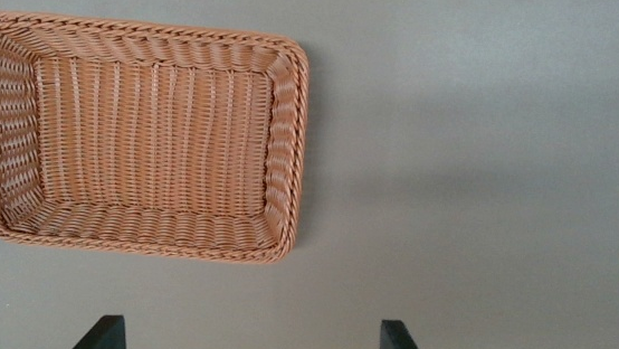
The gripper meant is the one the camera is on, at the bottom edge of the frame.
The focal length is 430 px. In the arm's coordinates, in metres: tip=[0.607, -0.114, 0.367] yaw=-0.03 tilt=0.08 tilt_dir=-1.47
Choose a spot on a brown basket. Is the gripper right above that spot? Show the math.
Brown basket: at (132, 135)
Where the gripper would land: (268, 182)
Error right in the image ~ -0.161 m
Error up in the image ~ 0.057 m
Image right, in the arm's axes = (cos(yaw), sin(yaw)) = (cos(-0.03), sin(-0.03)) = (1.000, -0.030)
Image up, in the arm's axes = (-sin(yaw), cos(yaw)) = (0.030, 1.000)
Move = error right * image right + error up * image up = -0.161 * (1.000, -0.030) + 0.057 * (0.030, 1.000) = (-0.159, 0.062) m
Target = tip + move = (0.607, -0.114) + (-0.159, 0.062) = (0.448, -0.052) m
Length of the move = sqrt((-0.159)**2 + 0.062**2) = 0.171 m
Lined up (within 0.02 m)? 0.171 >= 0.02, so no
